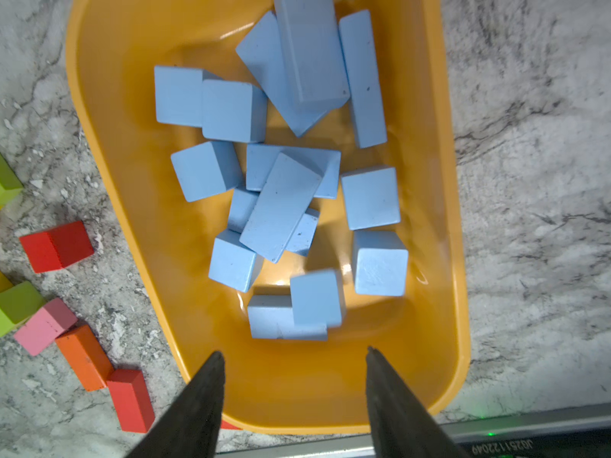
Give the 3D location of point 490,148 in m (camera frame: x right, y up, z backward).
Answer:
(0.115, 0.047, -0.163)

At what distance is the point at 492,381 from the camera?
20.8 centimetres

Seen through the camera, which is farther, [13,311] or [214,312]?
[13,311]

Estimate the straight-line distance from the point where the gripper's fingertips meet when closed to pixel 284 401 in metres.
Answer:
0.105

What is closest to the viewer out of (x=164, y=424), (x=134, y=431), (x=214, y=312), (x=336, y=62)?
(x=164, y=424)

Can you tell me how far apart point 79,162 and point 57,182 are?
0.031 meters

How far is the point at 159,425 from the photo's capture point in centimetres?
6.3

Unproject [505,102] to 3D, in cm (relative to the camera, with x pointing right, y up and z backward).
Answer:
(11.9, 7.1, -15.5)

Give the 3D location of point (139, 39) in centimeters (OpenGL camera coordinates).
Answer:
(-9.3, 9.8, -13.7)

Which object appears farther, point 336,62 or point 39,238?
point 39,238

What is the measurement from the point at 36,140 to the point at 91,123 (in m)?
0.142

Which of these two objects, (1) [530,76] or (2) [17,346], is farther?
(2) [17,346]

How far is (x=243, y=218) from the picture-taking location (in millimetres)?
178

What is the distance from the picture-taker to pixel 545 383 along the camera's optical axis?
20.3 centimetres

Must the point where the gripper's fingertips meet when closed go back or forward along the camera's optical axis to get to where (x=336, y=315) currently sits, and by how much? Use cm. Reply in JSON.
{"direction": "forward", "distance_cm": 8.7}

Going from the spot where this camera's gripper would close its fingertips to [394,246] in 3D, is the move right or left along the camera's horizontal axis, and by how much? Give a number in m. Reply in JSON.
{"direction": "right", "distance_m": 0.056}

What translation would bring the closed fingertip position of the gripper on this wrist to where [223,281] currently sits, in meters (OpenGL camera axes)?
(-0.055, 0.015, -0.080)

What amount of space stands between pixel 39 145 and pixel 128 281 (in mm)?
127

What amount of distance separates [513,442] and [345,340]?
0.516 ft

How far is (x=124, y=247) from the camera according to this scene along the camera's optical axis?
21.9 centimetres

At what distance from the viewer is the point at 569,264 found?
0.579ft

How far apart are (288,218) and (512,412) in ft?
0.762

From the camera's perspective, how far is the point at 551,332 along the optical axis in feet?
0.627

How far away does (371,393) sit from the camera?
9.5 cm

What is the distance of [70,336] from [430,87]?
33.7cm

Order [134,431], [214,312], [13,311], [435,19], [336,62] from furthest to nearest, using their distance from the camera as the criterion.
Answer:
1. [134,431]
2. [13,311]
3. [214,312]
4. [336,62]
5. [435,19]

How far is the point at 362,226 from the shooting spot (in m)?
0.155
